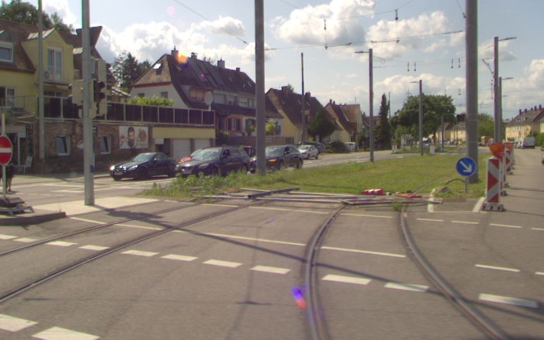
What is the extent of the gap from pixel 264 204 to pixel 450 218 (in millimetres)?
4926

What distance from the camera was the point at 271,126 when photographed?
57.6 metres

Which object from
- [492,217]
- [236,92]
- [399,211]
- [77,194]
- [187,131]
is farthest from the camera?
[236,92]

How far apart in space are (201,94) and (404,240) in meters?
47.2

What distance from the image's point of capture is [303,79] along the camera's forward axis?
205ft

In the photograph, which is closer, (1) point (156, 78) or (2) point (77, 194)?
(2) point (77, 194)

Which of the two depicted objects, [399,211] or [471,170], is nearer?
[399,211]

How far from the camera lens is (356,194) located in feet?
56.9

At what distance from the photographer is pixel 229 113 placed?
5812 cm

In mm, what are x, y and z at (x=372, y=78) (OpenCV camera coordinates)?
(7794, -6958, 40920)

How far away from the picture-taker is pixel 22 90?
33034mm

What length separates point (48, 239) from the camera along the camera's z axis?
8.29 m

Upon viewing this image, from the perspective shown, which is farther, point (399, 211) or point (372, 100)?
point (372, 100)

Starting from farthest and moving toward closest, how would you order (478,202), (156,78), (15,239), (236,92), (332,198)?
(236,92)
(156,78)
(332,198)
(478,202)
(15,239)

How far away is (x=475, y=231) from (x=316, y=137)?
2791 inches

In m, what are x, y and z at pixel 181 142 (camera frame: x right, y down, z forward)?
(-7.24, -2.11, 40.63)

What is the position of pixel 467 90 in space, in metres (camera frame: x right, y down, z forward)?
(7.19, -2.86, 19.60)

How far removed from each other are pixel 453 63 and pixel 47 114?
28.3 m

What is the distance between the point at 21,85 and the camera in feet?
108

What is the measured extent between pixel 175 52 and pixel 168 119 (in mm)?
19521

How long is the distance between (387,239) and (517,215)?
15.1 ft

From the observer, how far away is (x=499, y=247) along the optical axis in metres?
8.37

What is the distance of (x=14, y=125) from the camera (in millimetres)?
29223
